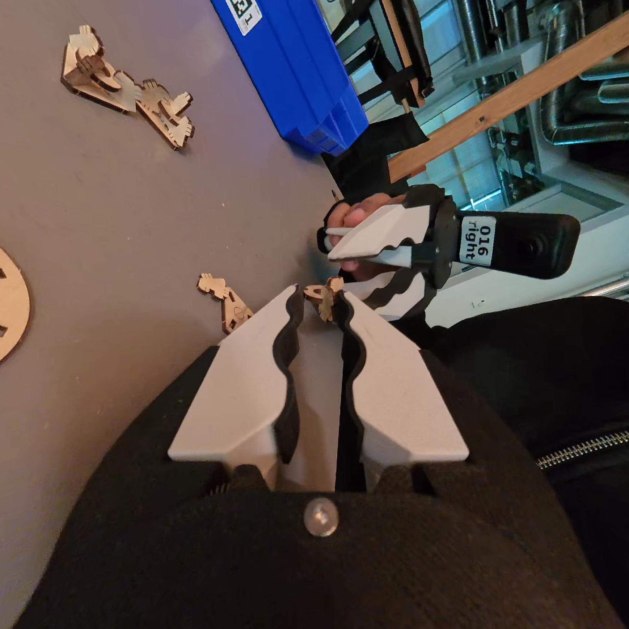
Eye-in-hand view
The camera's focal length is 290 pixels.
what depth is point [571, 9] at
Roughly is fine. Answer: Roughly 264 centimeters
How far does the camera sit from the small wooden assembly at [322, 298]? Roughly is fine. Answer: Roughly 14 centimeters
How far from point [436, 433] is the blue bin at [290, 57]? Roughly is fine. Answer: Roughly 43 centimeters
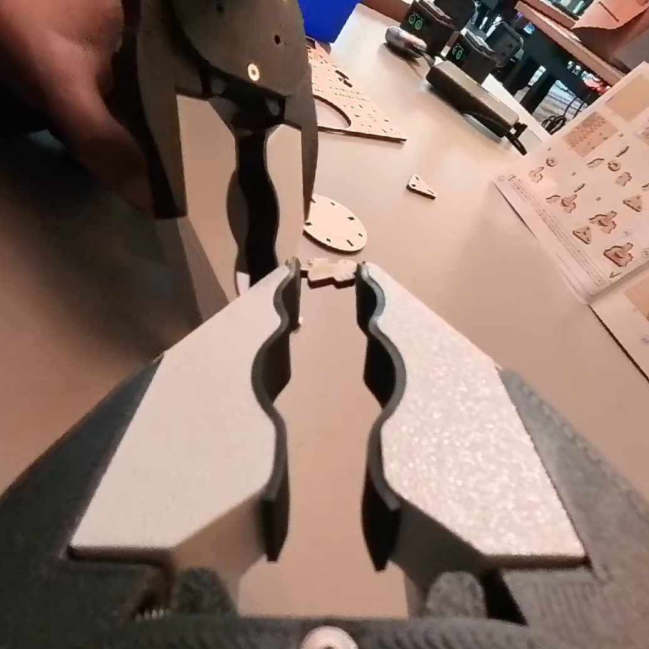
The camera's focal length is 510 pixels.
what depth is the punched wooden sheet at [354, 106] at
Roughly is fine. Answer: Roughly 47 centimeters
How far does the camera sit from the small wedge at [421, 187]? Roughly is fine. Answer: Roughly 42 centimeters
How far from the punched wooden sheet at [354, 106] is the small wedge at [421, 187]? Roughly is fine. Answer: Roughly 12 centimeters
